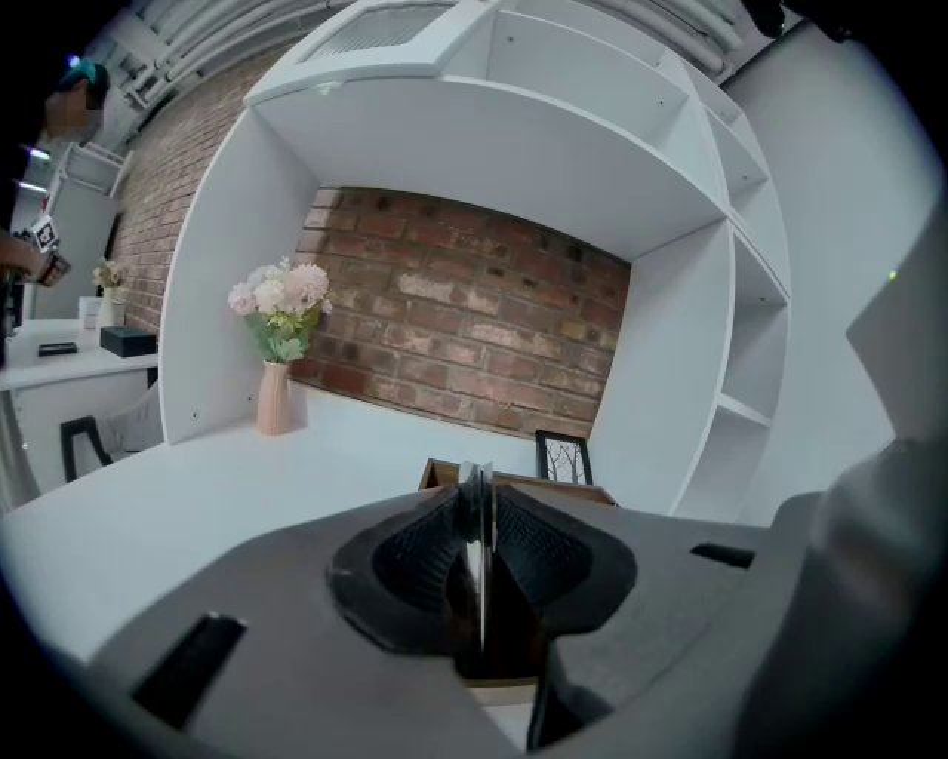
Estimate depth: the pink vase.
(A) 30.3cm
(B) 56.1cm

A

